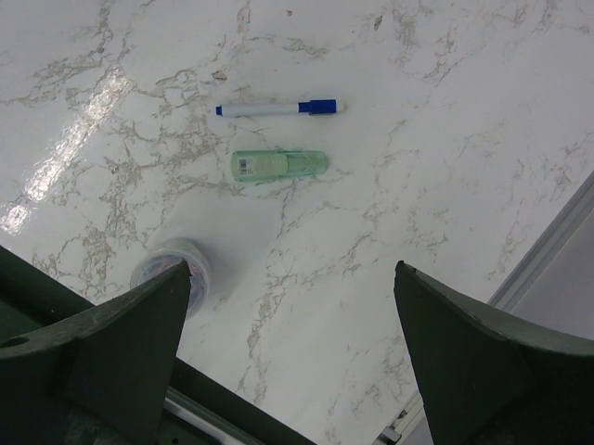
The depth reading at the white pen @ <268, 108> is 31.8 cm.
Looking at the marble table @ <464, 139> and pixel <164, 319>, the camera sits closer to pixel <164, 319>.
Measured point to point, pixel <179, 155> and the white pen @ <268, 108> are 8.8 cm apart.
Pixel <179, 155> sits 31.5 cm from the camera.
